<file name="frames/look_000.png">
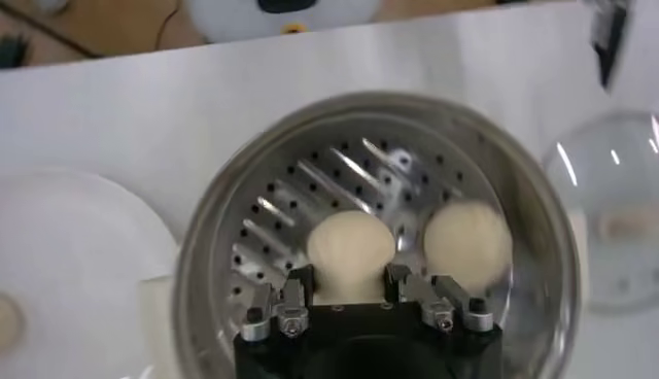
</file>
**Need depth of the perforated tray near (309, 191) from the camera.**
It's about 29.8 cm away.

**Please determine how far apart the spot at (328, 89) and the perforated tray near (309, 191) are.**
The distance is about 19.5 cm.

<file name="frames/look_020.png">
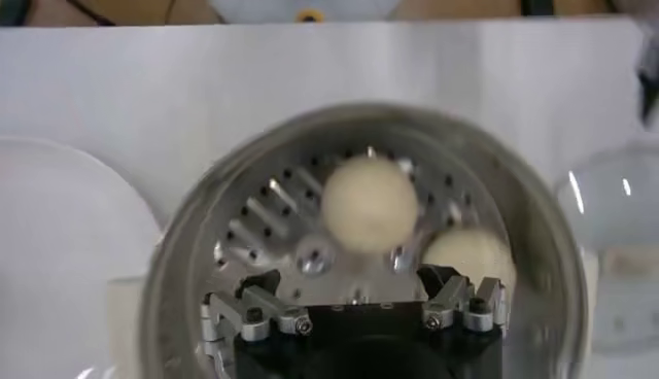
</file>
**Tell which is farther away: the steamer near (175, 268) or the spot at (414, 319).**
The more distant is the steamer near (175, 268).

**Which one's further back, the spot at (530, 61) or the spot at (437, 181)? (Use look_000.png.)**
Farther: the spot at (530, 61)

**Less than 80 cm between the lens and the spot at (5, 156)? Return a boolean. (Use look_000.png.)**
true

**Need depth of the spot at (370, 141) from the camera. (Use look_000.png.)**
Estimated at 30.0 cm.

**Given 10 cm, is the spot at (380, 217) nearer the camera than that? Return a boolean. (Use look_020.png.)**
false

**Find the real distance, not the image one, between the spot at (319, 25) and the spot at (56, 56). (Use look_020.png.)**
Roughly 29.6 cm.

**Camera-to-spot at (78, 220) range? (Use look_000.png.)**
It's roughly 41.3 cm from the lens.

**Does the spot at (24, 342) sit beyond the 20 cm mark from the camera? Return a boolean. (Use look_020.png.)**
true

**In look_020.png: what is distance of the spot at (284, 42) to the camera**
Approximately 39.8 cm.

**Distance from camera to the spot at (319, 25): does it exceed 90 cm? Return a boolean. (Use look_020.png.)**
false

